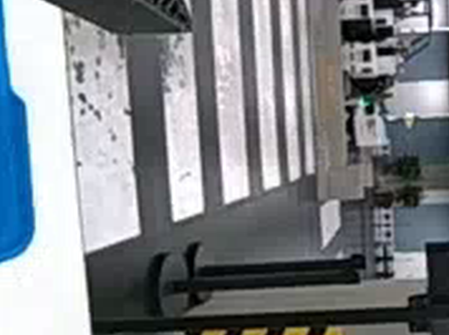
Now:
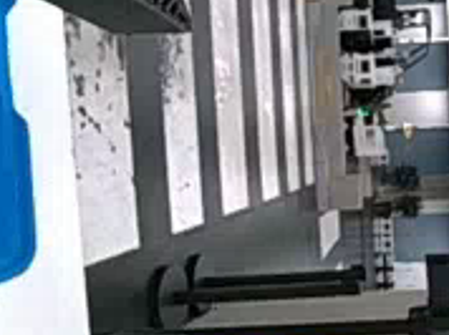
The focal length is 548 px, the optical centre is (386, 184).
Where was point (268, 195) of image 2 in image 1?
[269, 184]
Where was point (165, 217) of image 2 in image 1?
[165, 206]
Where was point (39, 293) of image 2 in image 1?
[38, 279]
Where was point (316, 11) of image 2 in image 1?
[317, 0]
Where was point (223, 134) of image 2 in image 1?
[223, 123]
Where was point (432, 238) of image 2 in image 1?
[433, 227]
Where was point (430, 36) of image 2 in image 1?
[431, 26]
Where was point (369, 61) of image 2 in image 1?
[370, 50]
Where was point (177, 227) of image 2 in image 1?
[178, 216]
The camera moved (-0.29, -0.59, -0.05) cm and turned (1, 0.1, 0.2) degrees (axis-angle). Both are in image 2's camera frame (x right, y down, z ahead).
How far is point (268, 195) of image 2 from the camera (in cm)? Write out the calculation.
Same point in image 1: (269, 184)
Lens distortion: small
Without the rotation = (269, 184) rotated by (-1, -0.1, -0.2) degrees = (268, 194)
Disparity in y = 194 - 195 = -1 px, too small to triangulate
Depth by eye ≈ 438.5 cm
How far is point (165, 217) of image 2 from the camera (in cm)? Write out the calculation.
Same point in image 1: (165, 206)
Lens distortion: small
Without the rotation = (165, 206) rotated by (-1, -0.1, -0.2) degrees = (164, 216)
Disparity in x = 164 - 165 = -1 px, too small to triangulate
Depth by eye ≈ 250.7 cm
